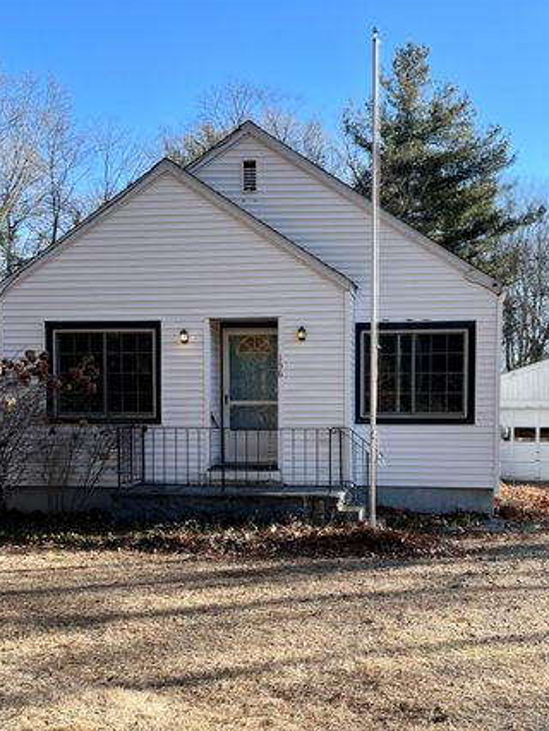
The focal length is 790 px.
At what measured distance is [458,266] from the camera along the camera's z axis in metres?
11.3

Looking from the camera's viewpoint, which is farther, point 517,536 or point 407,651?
point 517,536

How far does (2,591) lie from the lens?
7288 mm

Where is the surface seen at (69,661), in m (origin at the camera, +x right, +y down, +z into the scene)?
(-1.33, 1.93, 5.18)

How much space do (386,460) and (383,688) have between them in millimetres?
7036

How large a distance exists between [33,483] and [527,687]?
825 cm

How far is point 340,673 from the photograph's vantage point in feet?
15.9

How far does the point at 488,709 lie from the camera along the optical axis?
13.8 feet

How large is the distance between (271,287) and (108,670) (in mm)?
6840

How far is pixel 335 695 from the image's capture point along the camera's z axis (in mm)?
4464

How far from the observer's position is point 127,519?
34.7ft

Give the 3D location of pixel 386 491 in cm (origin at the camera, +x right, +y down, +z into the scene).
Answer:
(165, 185, 1147)

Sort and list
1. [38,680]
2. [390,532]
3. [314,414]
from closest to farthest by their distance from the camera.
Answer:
[38,680] → [390,532] → [314,414]

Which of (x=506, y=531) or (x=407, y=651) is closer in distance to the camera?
(x=407, y=651)

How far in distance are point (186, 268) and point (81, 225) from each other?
1.59m

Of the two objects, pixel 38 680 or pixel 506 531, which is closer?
pixel 38 680

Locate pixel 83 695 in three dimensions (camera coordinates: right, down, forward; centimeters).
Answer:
(-108, 188, 450)

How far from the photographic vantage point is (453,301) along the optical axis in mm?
11367

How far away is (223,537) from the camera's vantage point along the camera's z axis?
9.39 metres

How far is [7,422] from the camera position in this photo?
33.9ft

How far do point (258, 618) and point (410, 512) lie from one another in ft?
18.4

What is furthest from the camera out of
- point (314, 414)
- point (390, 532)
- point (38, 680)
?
point (314, 414)

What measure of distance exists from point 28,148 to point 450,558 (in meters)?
24.3
